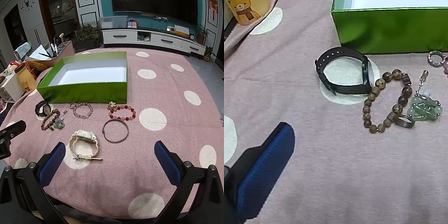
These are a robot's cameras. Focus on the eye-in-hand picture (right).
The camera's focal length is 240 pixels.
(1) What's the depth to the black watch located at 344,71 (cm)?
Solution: About 28.0 cm.
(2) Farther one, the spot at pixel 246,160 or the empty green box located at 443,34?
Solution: The empty green box located at 443,34.
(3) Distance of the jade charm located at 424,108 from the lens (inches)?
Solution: About 9.0 in.
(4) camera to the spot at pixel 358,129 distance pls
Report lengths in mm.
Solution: About 245 mm.
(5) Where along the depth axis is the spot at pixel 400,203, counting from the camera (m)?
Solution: About 0.205 m.
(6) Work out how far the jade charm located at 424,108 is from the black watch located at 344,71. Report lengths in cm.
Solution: About 10.5 cm.
